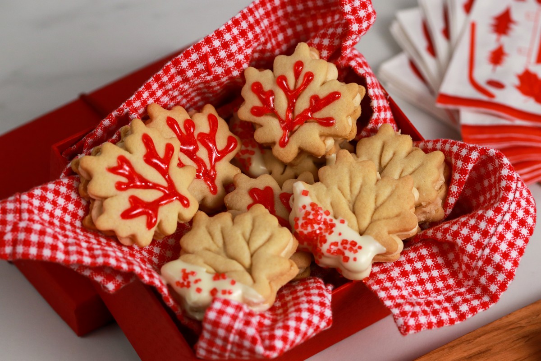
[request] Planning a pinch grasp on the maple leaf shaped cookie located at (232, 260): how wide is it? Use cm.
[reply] 7.0
